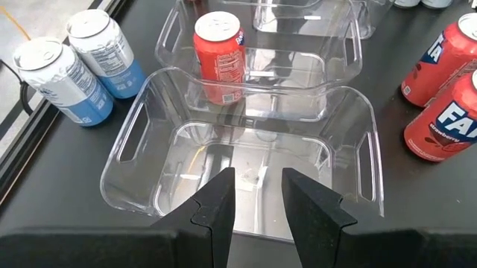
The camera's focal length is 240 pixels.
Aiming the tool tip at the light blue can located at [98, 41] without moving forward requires 18.9 centimeters to the left and 6.5 centimeters up.
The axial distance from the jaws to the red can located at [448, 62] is 22.1 centimeters.
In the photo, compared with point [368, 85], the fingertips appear lower.
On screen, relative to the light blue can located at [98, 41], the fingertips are lower.
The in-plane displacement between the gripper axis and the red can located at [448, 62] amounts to 25.2 centimeters to the right and 4.1 centimeters up.
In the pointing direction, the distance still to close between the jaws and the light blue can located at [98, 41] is 22.7 centimeters.
